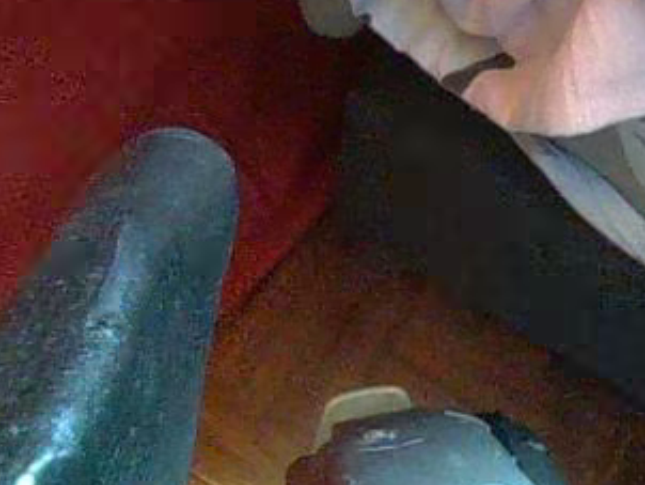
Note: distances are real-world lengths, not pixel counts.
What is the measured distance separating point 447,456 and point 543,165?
17.7 centimetres

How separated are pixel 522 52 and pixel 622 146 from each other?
88 mm

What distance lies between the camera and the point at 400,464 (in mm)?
222

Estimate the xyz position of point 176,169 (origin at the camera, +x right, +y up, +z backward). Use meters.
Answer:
(-0.015, 0.008, -0.090)

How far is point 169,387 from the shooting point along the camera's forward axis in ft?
0.254

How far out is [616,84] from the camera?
0.233 metres

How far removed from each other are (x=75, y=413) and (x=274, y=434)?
54.9cm

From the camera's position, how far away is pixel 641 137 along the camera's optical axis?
31.4 cm

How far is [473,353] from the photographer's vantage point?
1.989 ft

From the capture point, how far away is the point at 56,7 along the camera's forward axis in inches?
13.08

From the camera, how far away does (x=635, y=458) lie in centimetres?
58.8

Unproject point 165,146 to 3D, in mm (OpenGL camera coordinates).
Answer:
(-17, 11, -95)

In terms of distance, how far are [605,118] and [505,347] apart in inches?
15.15

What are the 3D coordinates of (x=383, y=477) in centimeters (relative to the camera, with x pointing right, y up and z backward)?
(1.5, -5.7, -21.8)

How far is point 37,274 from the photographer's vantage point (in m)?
0.072

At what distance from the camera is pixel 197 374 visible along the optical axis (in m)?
0.090
